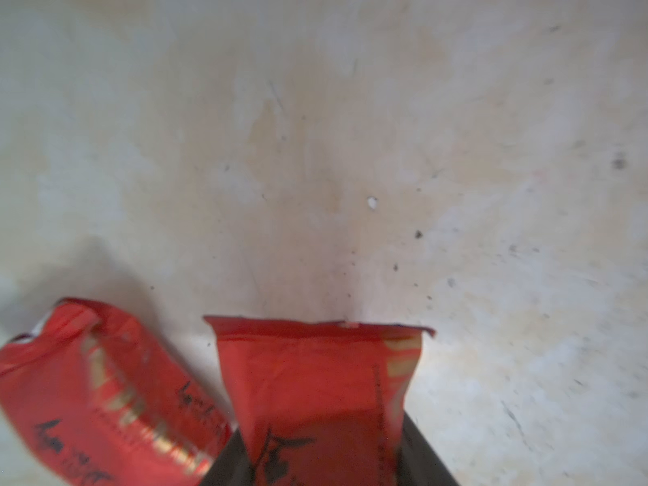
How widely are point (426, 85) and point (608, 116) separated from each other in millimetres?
63

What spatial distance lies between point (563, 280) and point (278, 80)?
12.7cm

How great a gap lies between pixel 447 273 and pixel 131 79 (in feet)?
0.396

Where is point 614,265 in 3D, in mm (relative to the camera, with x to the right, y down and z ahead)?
(115, 8, 109)

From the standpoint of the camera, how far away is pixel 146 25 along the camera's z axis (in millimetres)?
78

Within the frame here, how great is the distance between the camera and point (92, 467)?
0.090m

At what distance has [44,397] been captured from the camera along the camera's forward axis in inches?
3.36

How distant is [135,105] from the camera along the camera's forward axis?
8.3 cm

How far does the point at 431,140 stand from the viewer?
0.092m

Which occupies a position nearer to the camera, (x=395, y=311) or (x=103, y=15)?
(x=103, y=15)

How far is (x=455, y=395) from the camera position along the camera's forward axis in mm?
122

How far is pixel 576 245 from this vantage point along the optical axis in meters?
0.106

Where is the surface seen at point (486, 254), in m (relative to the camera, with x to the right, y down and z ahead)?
(0.061, 0.004, 0.104)

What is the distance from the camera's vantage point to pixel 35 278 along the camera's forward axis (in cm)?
9.5

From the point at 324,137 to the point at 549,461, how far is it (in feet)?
0.617

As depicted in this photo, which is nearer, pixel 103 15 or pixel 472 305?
pixel 103 15
